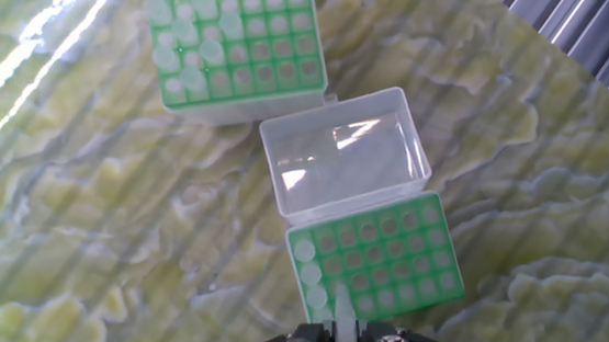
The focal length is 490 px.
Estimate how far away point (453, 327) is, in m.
0.520
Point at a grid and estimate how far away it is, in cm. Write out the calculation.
Position in the image: (379, 251)
Endpoints: (300, 284), (451, 243)
Size in pixels = sqrt((451 - 300)**2 + (284 - 243)**2) = 156 px
Actual size ~ 12.1 cm
Depth = focal length * actual size / size in pixels = 490 * 12.1 / 156 = 38.0 cm
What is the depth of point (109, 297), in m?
0.498
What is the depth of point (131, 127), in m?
0.498
